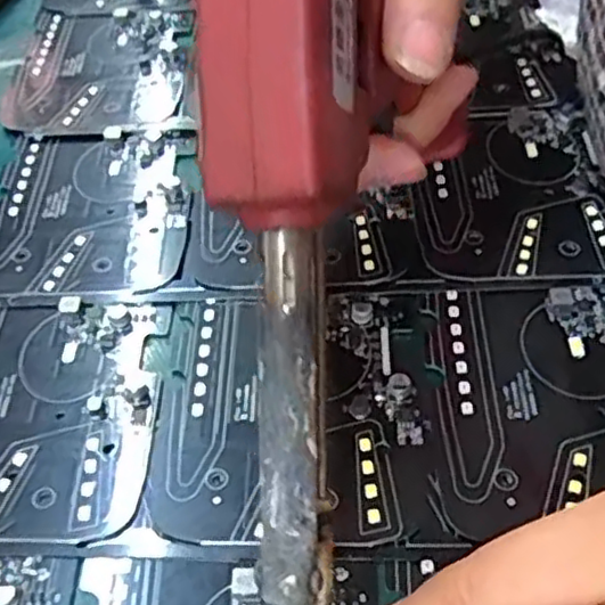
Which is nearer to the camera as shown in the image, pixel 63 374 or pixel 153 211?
pixel 63 374

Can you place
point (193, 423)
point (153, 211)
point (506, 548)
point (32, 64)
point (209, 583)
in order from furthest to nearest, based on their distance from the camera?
point (32, 64) → point (153, 211) → point (193, 423) → point (209, 583) → point (506, 548)

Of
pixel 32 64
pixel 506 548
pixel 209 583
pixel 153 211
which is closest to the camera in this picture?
pixel 506 548

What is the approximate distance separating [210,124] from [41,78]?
0.217 meters

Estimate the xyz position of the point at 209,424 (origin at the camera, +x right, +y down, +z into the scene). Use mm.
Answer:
(-28, 37, 221)

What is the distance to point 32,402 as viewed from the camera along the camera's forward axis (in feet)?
0.751

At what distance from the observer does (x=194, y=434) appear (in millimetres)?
218

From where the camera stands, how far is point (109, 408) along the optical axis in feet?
0.735

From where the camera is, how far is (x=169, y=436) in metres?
0.218

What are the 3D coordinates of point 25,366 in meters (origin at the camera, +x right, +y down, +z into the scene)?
(-0.090, 0.021, 0.238)

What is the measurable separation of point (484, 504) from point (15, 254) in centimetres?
18.2

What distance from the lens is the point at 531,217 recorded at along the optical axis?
0.270m

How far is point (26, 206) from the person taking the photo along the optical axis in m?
0.284

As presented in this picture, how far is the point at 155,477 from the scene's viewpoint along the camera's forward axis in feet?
0.685

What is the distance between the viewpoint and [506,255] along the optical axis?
25.7 centimetres

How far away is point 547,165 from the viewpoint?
28.9 centimetres

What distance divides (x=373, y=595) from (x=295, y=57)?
0.129 m

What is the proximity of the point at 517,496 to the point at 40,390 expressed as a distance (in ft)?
0.481

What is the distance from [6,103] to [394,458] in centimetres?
23.3

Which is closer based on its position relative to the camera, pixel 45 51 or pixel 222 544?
pixel 222 544

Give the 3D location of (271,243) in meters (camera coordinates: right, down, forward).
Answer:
(-0.007, -0.012, 0.160)

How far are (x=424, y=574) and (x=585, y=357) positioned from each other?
88 mm

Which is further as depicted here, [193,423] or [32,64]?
[32,64]
